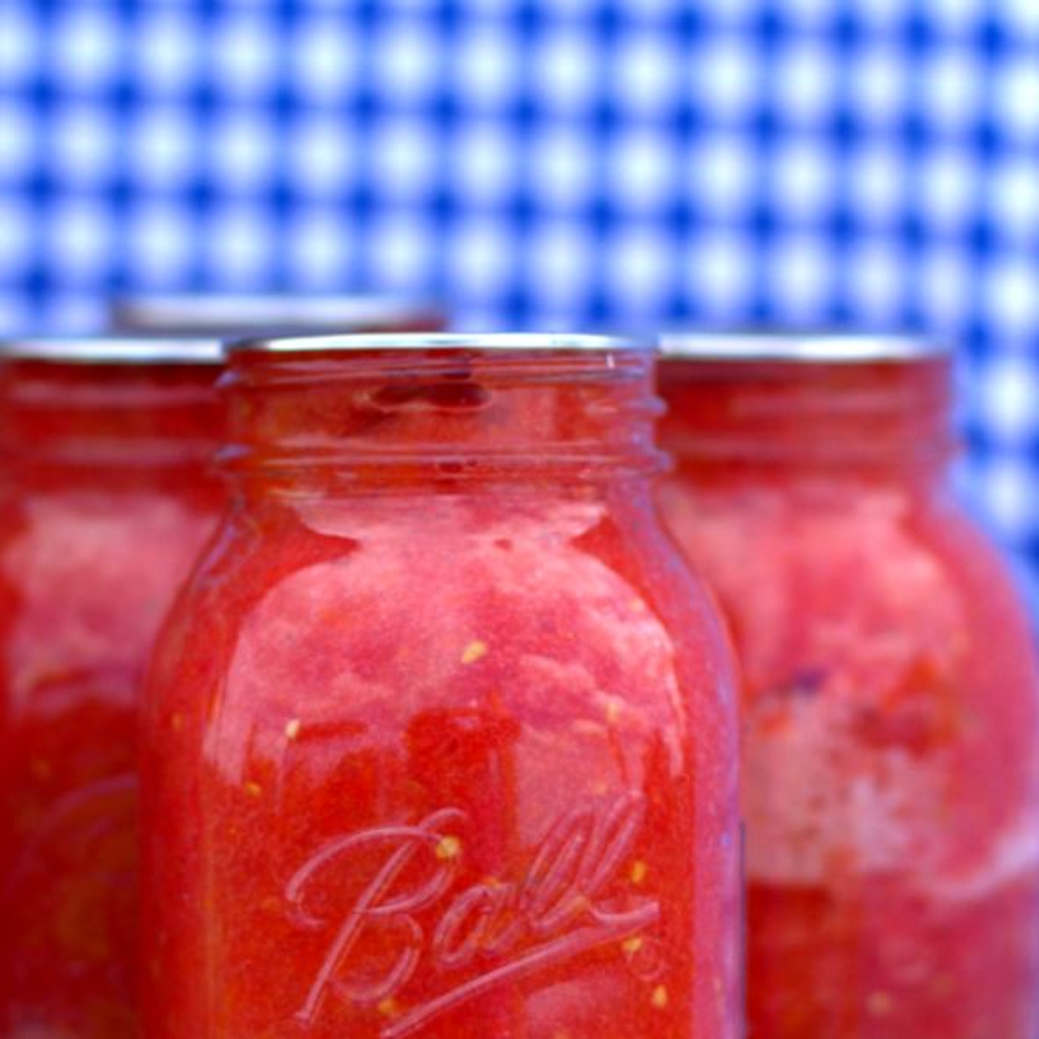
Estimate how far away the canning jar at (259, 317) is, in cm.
77.0
